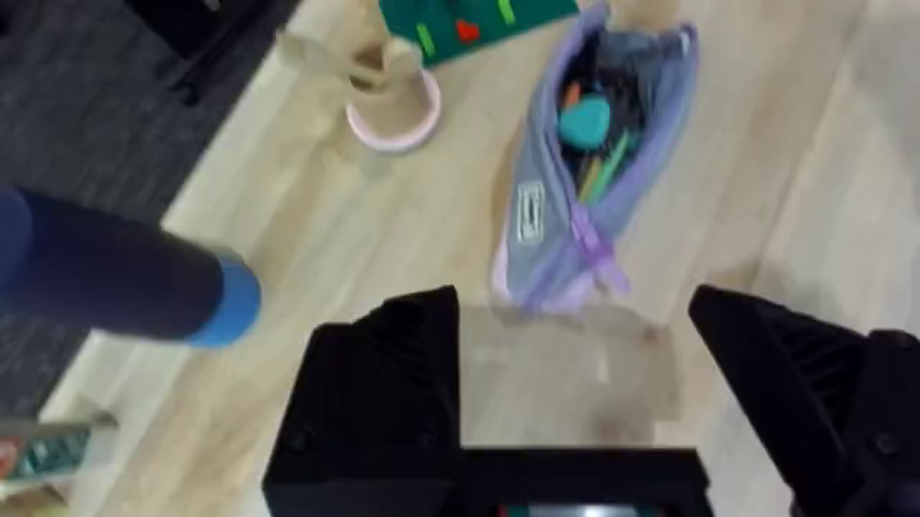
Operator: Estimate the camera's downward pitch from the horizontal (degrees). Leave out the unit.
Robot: 75
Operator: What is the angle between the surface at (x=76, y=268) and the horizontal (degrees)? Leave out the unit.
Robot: 84
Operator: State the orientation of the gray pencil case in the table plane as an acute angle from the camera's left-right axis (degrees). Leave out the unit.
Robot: 72
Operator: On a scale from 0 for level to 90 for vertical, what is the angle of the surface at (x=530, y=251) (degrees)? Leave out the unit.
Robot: 56
